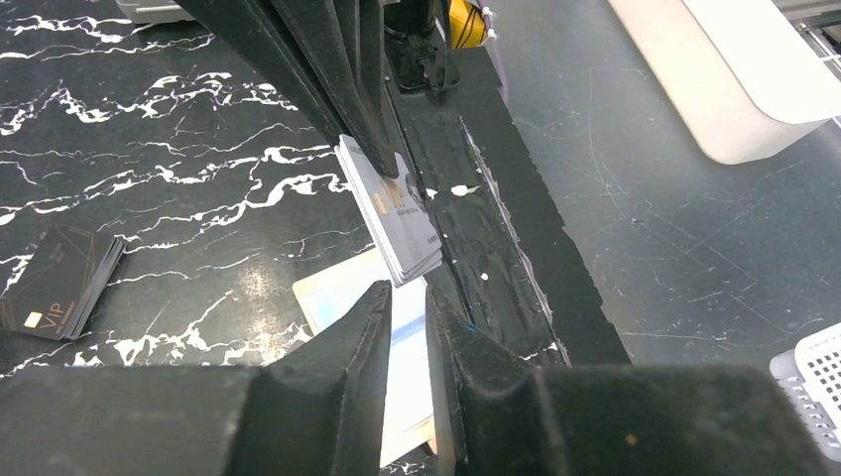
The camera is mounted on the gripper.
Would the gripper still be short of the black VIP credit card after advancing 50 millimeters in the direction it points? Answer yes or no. yes
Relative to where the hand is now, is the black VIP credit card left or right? left
